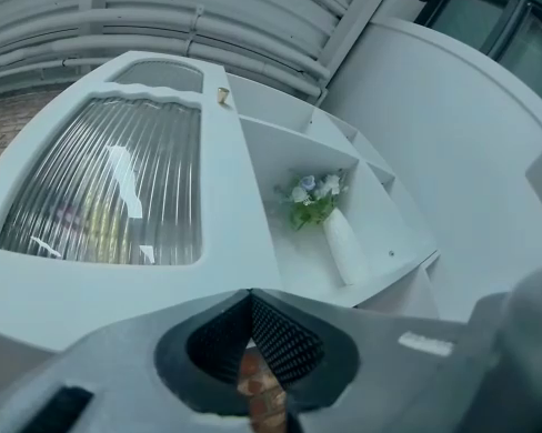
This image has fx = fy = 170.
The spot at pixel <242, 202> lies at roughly 0.150 meters from the camera.
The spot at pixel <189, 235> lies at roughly 0.126 meters from the camera.
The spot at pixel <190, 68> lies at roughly 0.306 meters from the camera.
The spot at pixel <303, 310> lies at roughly 0.081 meters from the camera.
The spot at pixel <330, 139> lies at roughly 0.566 meters from the camera.
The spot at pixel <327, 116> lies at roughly 0.645 meters from the camera.
